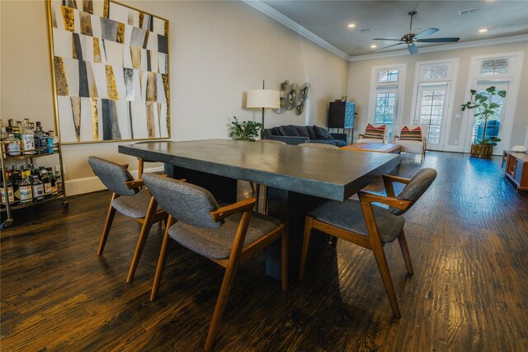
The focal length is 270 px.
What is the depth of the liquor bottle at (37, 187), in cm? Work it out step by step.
Edge pixels: (36, 175), (39, 200)
Real size ~ 22.2 cm
Size in pixels = sqrt((39 - 36)**2 + (200 - 175)**2) = 25 px
Depth = focal length * real size / size in pixels = 270 * 22.2 / 25 = 239.8 cm
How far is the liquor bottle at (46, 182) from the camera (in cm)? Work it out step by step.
Edge pixels: (44, 168), (49, 196)
Real size ~ 25.7 cm
Size in pixels = sqrt((49 - 44)**2 + (196 - 168)**2) = 28 px
Depth = focal length * real size / size in pixels = 270 * 25.7 / 28 = 247.8 cm
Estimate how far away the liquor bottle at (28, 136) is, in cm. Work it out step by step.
Edge pixels: (27, 118), (28, 154)
Real size ~ 30.8 cm
Size in pixels = sqrt((28 - 27)**2 + (154 - 118)**2) = 36 px
Depth = focal length * real size / size in pixels = 270 * 30.8 / 36 = 231.0 cm
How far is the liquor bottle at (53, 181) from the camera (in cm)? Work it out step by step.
Edge pixels: (51, 166), (55, 194)
Real size ~ 27.2 cm
Size in pixels = sqrt((55 - 51)**2 + (194 - 166)**2) = 28 px
Depth = focal length * real size / size in pixels = 270 * 27.2 / 28 = 262.3 cm
